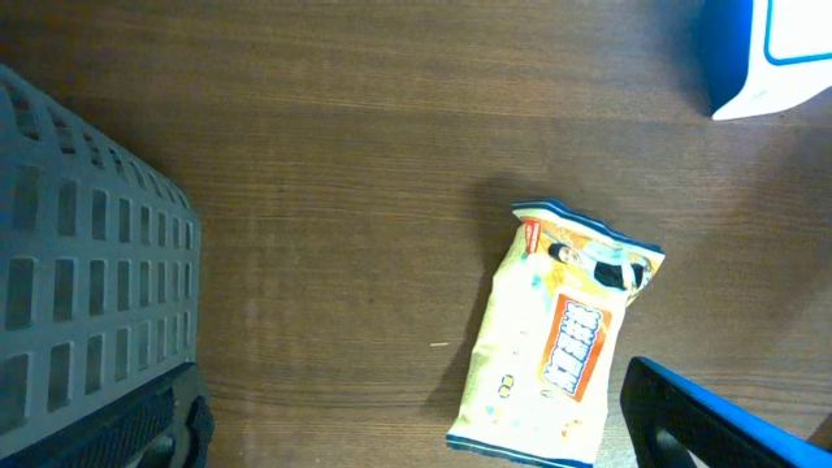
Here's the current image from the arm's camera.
Operator: Would lining up on the snack bag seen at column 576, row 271 mean heading right? (yes/no)
Robot: yes
Operator: Robot, is the grey perforated basket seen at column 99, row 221 under 20 inches from your finger tips? (yes/no)
Robot: yes
Operator: What's the z-distance of the snack bag from the camera?
Robot: about 13.3 inches
